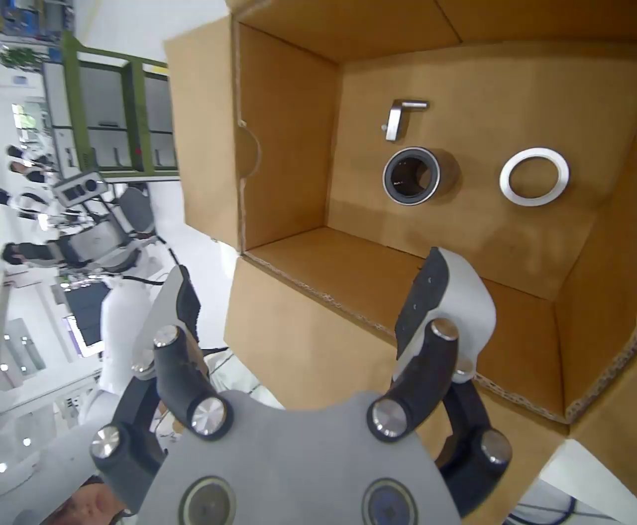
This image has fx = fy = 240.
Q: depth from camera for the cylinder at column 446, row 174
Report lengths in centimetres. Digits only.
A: 20.9
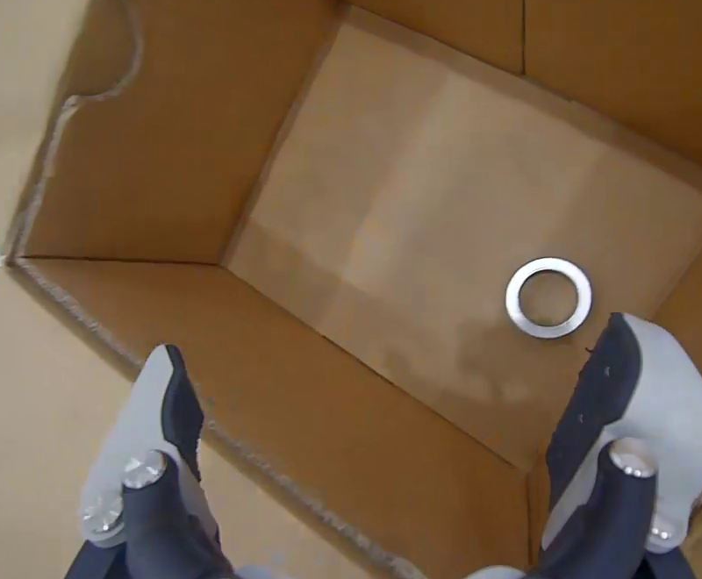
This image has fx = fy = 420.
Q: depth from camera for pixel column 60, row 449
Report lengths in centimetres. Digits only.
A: 18.6
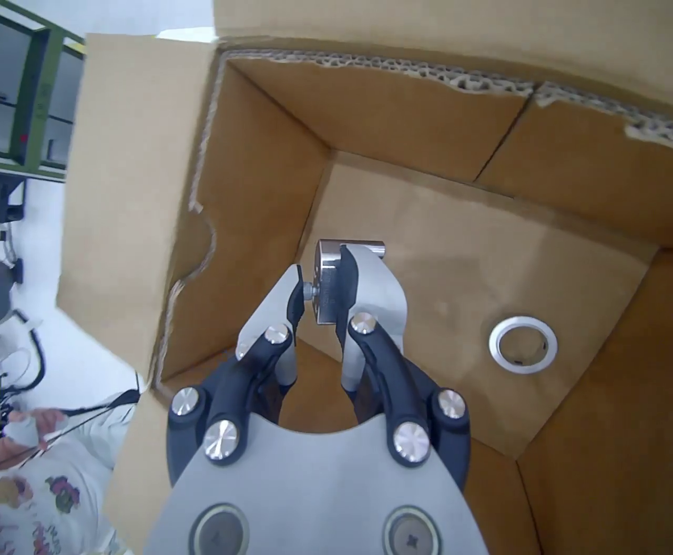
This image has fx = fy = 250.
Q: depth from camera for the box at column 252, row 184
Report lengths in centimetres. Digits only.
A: 18.2
